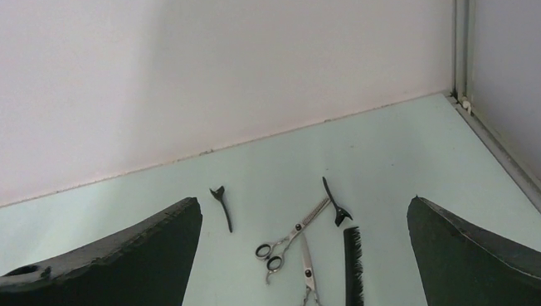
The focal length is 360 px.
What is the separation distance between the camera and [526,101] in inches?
19.66

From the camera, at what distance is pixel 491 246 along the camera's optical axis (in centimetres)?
8.6

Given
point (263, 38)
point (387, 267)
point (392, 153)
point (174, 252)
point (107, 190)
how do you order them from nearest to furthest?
point (174, 252) < point (387, 267) < point (392, 153) < point (263, 38) < point (107, 190)

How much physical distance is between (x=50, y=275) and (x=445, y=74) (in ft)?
2.51

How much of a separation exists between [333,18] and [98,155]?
57.7 cm

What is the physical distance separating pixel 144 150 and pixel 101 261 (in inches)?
30.14

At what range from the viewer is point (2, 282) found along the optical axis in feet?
0.21

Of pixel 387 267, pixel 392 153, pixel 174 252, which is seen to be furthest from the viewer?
pixel 392 153

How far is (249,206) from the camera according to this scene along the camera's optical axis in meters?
0.61

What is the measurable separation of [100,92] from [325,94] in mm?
444

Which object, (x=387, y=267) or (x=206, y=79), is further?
(x=206, y=79)

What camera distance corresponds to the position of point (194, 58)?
693mm

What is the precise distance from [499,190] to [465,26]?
1.076 feet

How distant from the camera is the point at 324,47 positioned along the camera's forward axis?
67.5 centimetres

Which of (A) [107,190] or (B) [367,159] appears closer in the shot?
(B) [367,159]

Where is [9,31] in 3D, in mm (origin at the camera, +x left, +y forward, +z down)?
(452, 672, -212)

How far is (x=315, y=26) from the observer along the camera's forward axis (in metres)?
0.65

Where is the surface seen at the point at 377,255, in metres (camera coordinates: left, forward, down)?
(-0.141, 0.456, 0.136)

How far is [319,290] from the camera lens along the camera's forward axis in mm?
445

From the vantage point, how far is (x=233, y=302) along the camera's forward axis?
0.47 metres

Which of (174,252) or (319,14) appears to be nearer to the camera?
(174,252)

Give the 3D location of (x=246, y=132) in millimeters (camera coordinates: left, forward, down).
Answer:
(51, 783, -44)

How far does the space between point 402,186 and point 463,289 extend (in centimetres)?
47.0
